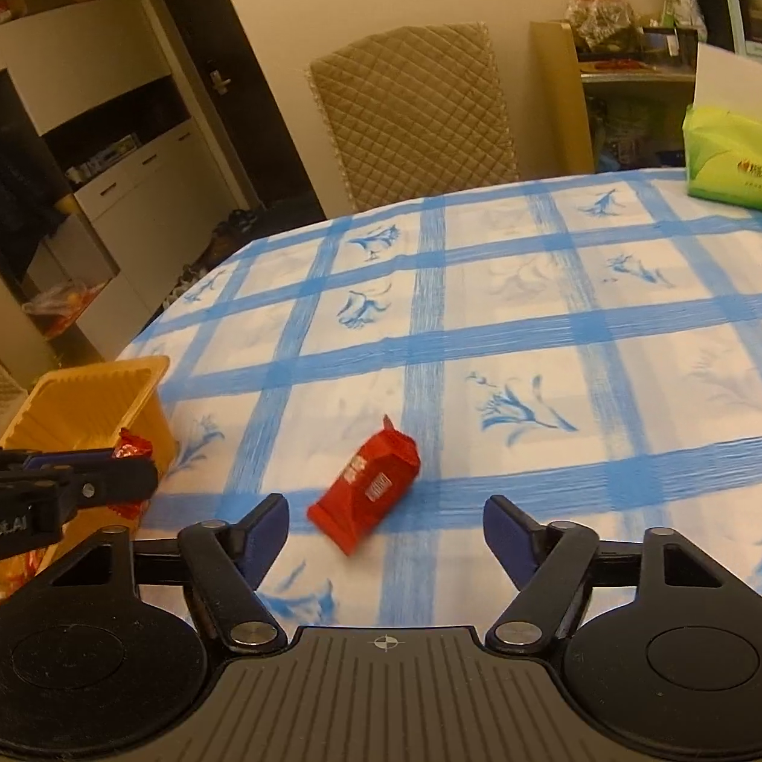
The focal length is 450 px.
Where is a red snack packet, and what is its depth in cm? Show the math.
Location: (381, 471)
Opposite edges: (327, 535), (409, 437)
Apparent size = sqrt((409 - 327)^2 + (535 - 437)^2) = 128 px
True size ≈ 6.4 cm
Distance = focal length * true size / apparent size = 450 * 6.4 / 128 = 22.5 cm
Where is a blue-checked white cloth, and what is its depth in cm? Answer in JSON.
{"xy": [619, 354], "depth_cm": 24.7}
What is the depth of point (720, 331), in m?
0.231
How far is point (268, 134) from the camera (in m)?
2.634
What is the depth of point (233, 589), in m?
0.068
